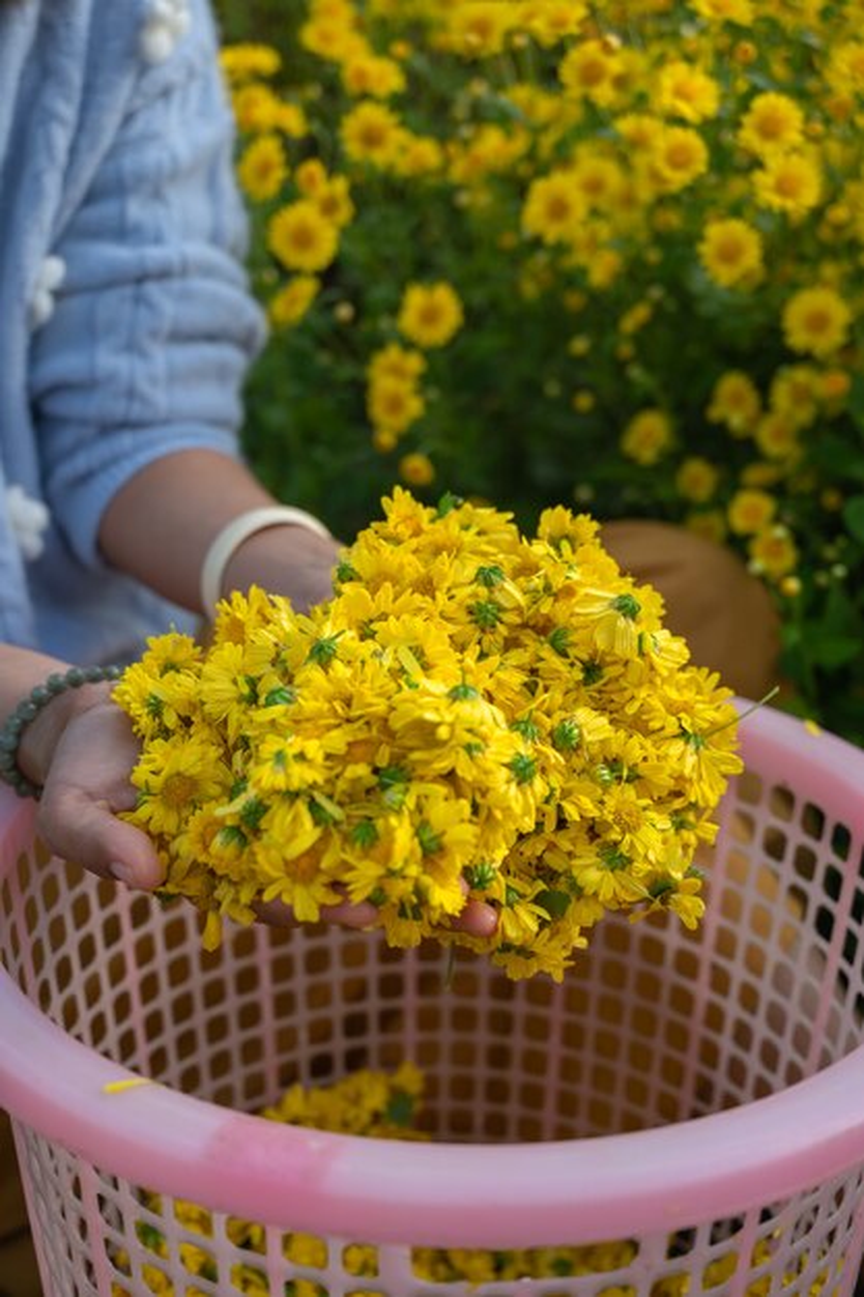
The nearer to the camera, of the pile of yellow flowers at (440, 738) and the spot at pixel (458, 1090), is the pile of yellow flowers at (440, 738).
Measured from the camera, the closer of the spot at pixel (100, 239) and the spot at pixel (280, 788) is the spot at pixel (280, 788).
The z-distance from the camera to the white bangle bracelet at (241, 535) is 112 cm.
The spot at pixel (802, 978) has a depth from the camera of 105 cm.
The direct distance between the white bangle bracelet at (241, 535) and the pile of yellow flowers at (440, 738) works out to 36 cm.
